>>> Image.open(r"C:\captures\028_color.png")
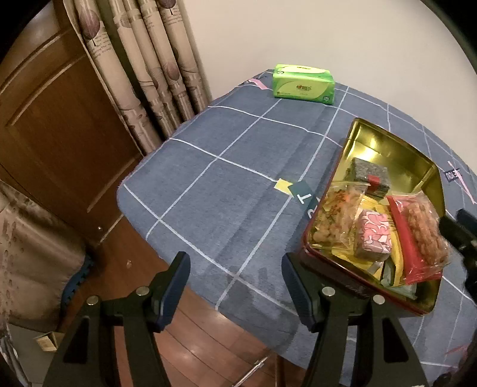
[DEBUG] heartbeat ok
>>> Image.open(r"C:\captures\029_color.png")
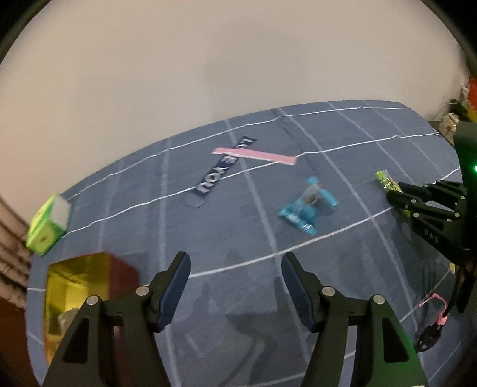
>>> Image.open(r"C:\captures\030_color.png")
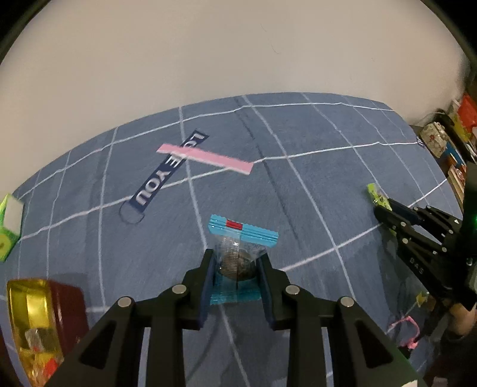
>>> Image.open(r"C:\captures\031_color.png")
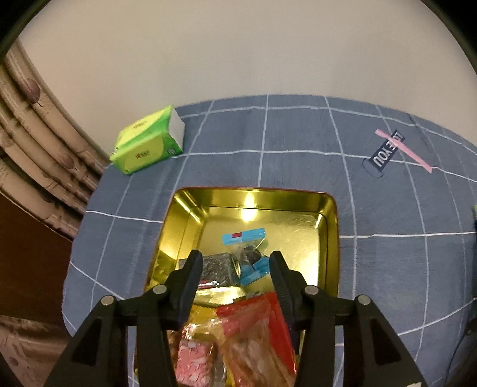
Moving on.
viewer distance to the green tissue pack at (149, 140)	0.264 m
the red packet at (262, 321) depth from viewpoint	0.120 m
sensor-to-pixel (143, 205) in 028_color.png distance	0.245 m
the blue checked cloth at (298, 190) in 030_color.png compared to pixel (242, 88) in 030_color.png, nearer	the blue checked cloth at (298, 190) in 030_color.png
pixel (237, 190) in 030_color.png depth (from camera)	0.197 m
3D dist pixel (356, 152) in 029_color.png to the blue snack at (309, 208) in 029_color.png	0.159 m
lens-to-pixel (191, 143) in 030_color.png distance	0.233 m
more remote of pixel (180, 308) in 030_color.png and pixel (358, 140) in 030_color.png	pixel (358, 140) in 030_color.png
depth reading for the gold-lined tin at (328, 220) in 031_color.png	0.179 m
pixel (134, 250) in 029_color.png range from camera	0.207 m
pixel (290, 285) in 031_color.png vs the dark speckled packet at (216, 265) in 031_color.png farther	the dark speckled packet at (216, 265) in 031_color.png
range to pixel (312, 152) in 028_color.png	0.246 m
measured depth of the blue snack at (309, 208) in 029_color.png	0.172 m
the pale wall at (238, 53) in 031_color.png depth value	0.268 m
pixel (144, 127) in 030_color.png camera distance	0.258 m
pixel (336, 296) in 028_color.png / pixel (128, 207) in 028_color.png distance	0.281 m
